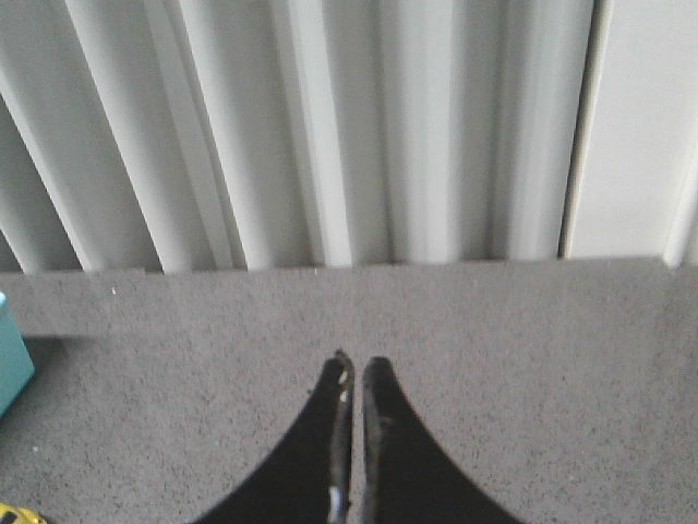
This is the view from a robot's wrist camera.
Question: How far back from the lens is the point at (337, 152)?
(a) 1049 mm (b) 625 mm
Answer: b

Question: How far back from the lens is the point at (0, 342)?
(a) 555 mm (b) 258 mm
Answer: a

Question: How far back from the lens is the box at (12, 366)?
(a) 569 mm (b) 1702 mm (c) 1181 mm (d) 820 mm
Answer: a

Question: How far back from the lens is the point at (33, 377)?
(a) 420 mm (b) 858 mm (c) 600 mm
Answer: c

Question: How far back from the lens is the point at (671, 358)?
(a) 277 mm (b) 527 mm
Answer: b

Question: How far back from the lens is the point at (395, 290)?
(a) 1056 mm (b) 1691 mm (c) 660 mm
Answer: c

